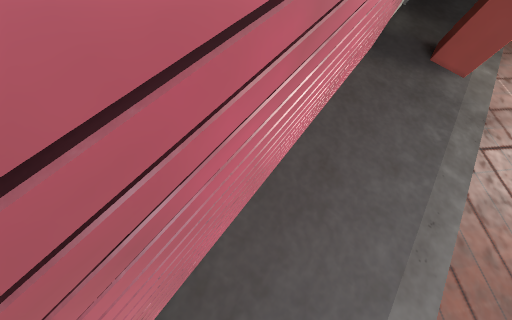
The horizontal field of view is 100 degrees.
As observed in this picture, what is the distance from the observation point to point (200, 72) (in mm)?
194

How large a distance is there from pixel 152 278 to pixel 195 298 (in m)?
0.749

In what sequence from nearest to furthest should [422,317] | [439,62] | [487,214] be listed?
[422,317], [487,214], [439,62]

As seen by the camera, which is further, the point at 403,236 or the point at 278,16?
the point at 403,236

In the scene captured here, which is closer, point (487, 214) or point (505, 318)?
point (505, 318)

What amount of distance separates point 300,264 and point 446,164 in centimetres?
144.5

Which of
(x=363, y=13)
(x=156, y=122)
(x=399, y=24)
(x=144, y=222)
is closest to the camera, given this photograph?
(x=156, y=122)

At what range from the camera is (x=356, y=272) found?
1.261 meters

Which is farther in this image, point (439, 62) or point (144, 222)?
point (439, 62)

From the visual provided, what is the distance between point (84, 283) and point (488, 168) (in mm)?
2550

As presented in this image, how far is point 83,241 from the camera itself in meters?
0.202

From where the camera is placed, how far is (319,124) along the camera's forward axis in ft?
5.613

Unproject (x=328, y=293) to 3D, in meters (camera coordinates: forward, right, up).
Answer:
(1.195, 0.406, -0.747)

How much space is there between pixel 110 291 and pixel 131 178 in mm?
256

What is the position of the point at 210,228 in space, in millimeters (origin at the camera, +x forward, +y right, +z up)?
(760, -162, -244)

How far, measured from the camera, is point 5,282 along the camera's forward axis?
156mm

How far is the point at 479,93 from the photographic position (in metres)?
2.127

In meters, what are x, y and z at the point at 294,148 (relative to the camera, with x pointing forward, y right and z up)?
(1.584, 0.286, 0.085)

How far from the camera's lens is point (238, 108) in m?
0.315

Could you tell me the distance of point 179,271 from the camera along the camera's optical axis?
772 millimetres

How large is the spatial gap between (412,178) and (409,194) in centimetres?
14.3

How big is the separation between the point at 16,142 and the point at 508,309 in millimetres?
2195

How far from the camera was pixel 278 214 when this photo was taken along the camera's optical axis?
4.446ft
